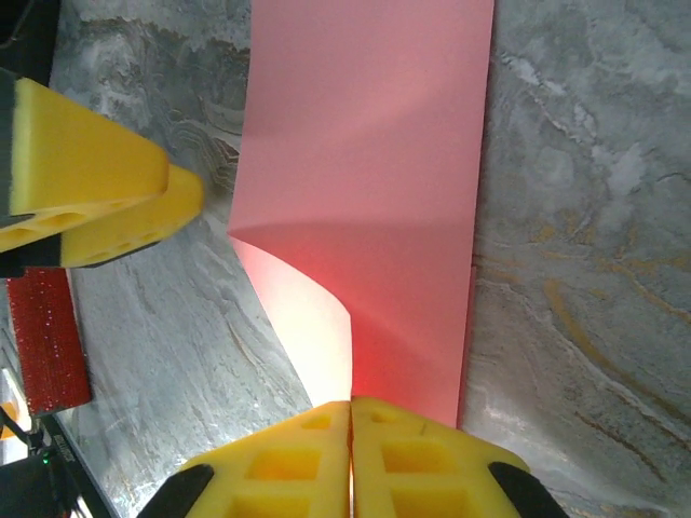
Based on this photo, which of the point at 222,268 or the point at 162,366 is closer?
the point at 222,268

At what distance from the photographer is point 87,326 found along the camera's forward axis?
1.048 feet

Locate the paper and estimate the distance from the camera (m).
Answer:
[367, 162], 0.126 m

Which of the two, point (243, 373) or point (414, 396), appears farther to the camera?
point (243, 373)

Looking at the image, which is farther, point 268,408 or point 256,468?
point 268,408

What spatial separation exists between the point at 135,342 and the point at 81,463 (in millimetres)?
186

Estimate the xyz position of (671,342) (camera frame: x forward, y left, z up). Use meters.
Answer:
(0.080, -0.062, -0.016)

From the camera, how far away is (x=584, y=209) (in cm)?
8.9

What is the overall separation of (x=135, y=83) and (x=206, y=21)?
0.079 m

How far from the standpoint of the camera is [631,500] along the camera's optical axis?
3.38 inches

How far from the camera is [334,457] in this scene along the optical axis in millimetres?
66

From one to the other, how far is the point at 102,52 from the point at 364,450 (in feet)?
1.005

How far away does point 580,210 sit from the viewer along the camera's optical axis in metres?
0.089

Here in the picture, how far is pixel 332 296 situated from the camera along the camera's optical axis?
14.0 cm

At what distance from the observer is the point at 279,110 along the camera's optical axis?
0.153 meters

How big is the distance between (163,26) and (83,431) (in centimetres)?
31.7

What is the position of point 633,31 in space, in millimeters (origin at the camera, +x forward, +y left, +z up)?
(81, -56, 44)

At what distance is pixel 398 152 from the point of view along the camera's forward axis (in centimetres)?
11.9
